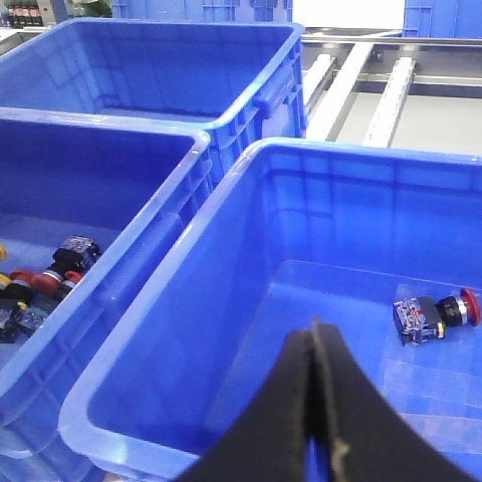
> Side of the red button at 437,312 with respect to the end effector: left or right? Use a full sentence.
With the gripper as reference, the red button at 437,312 sits to the right.
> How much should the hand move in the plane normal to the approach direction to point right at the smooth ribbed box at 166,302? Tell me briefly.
Shift 0.102 meters to the left and 0.102 meters down.
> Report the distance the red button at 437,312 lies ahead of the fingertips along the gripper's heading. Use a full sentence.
The approach depth from the fingertips to the red button at 437,312 is about 0.322 meters.
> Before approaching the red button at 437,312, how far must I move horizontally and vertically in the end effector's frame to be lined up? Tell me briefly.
Shift 0.123 meters to the right and 0.171 meters down.
